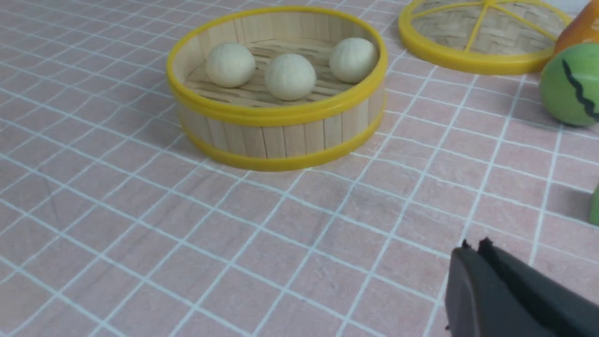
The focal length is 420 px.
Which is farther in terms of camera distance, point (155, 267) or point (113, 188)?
point (113, 188)

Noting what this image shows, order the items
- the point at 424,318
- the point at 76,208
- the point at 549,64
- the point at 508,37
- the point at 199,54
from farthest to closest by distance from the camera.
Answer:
the point at 508,37 > the point at 199,54 > the point at 549,64 > the point at 76,208 > the point at 424,318

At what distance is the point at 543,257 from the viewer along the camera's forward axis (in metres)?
0.322

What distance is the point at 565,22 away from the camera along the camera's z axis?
21.39 inches

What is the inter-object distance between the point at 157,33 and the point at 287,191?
16.06 inches

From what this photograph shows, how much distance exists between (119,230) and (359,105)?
0.242m

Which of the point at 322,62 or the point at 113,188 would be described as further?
the point at 322,62

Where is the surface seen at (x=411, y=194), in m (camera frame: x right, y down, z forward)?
(0.092, 0.016, 0.381)

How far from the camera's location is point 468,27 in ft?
1.806

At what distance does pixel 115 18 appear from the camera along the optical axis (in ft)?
2.328

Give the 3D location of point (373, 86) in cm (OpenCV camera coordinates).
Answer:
(6.2, -8.5, 40.4)

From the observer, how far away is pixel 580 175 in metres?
0.384

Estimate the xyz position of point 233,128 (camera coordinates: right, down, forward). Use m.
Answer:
(-0.068, -0.043, 0.383)

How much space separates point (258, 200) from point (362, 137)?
127mm

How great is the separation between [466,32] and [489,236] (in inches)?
12.50

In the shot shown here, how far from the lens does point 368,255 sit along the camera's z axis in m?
0.336

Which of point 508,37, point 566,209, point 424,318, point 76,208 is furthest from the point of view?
point 508,37

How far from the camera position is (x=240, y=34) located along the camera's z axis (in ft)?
1.721

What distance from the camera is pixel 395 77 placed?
0.529 meters

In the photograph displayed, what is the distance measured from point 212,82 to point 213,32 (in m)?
0.064

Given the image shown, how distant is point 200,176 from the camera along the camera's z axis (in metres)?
0.415

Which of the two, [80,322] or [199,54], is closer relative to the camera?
[80,322]

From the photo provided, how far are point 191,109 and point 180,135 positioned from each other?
0.081 m
